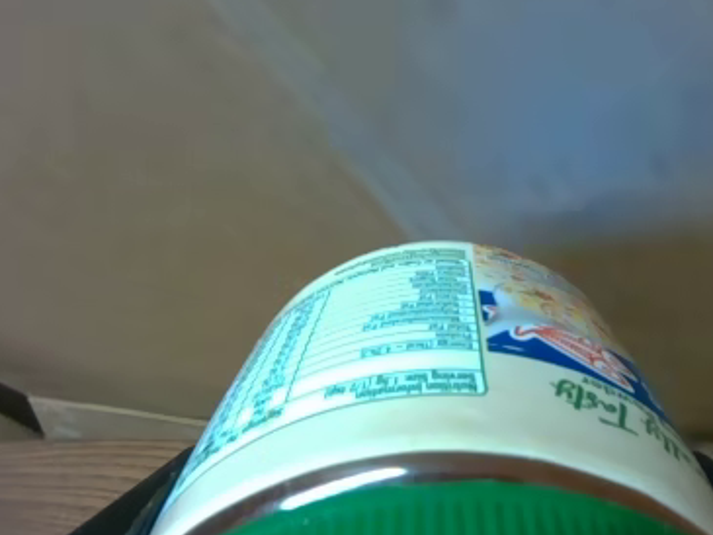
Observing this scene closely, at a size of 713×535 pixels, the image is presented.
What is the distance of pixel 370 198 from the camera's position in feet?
0.58

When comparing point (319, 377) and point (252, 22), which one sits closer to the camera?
point (319, 377)

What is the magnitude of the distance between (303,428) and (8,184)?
0.677ft

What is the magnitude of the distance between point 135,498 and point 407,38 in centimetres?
9.5

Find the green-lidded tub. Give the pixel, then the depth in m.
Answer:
[420,411], 0.066 m

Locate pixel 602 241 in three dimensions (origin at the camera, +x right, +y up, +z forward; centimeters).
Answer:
(6.4, 0.7, 15.8)

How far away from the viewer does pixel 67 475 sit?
0.49 meters

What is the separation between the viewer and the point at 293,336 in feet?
0.29

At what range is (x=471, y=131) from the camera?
0.469 feet

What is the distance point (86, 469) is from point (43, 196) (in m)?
0.30

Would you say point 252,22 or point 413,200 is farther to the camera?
point 413,200

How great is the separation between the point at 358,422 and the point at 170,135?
13.5 cm

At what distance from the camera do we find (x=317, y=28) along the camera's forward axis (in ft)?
0.44

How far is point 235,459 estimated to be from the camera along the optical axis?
7.1 centimetres

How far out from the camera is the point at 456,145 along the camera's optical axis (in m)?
0.15

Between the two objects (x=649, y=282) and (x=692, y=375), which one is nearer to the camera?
(x=649, y=282)

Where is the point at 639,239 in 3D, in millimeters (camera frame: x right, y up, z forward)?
(72, 7, 153)

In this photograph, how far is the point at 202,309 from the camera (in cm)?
27.3
